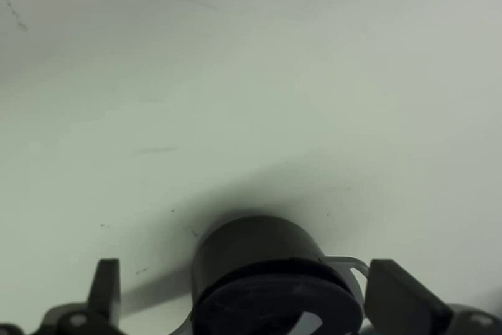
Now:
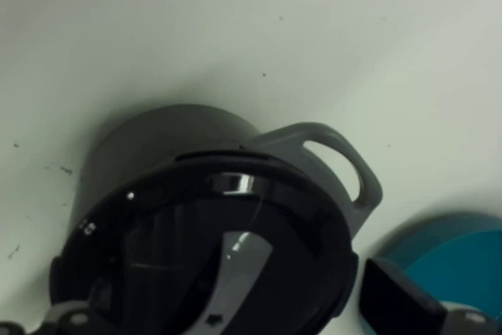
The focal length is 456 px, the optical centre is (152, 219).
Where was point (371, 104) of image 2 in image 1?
[381, 247]
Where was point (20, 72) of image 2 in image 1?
[193, 173]
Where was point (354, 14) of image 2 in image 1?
[387, 197]
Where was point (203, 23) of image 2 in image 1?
[304, 178]
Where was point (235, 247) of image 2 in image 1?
[303, 315]
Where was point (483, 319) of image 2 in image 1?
on the gripper
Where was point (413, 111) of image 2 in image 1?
[403, 258]
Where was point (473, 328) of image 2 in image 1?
on the gripper
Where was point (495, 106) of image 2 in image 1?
[450, 269]
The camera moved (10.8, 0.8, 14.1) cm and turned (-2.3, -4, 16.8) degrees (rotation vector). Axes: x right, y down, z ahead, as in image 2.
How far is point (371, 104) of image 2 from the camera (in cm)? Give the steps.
Same point in image 1: (381, 247)
Lens distortion: small
With the camera's turn undone = (381, 247) rotated by (2.3, 4, -16.8) degrees = (418, 155)
Disparity in y = 155 - 104 = 51 px
Pixels from centre = 155 - 219 = -64 px
Depth = (focal length × move down - pixels from centre × move ahead) / disparity = (456 × 0.8 - (-64) × 14.1) / 51 = (364.8 - (-902.4)) / 51 = 1267.2 / 51 = 24.8 cm
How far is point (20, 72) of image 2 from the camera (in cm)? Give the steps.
Same point in image 1: (193, 173)
Lens distortion: small
With the camera's turn undone = (193, 173) rotated by (2.3, 4, -16.8) degrees = (207, 140)
Disparity in x = 207 - 20 = 187 px
Pixels from centre = 207 - 152 = 55 px
Depth = (focal length × move right - pixels from centre × move ahead) / disparity = (456 × 10.8 - 55 × 14.1) / 187 = (4924.8 - 775.5) / 187 = 4149.3 / 187 = 22.2 cm
